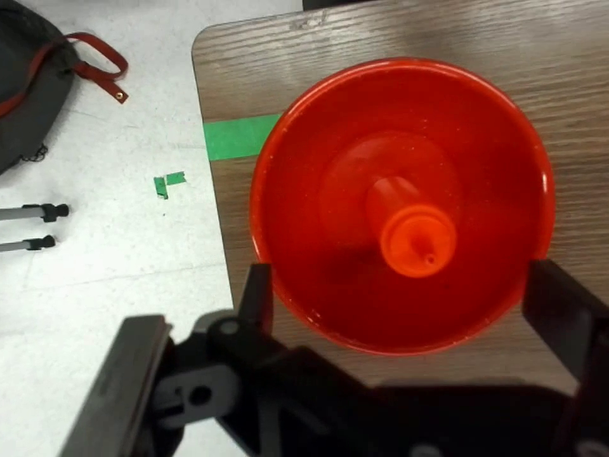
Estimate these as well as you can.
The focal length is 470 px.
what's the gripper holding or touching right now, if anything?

nothing clearly in its grip

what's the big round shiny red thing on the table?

it's a red bowl.

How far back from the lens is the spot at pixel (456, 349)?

31.8 centimetres

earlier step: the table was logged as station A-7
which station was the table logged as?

it was logged as station A-7.

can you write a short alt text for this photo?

a robot gripper's view looking down at a wooden table and the things on it, with a pale floor to the left.

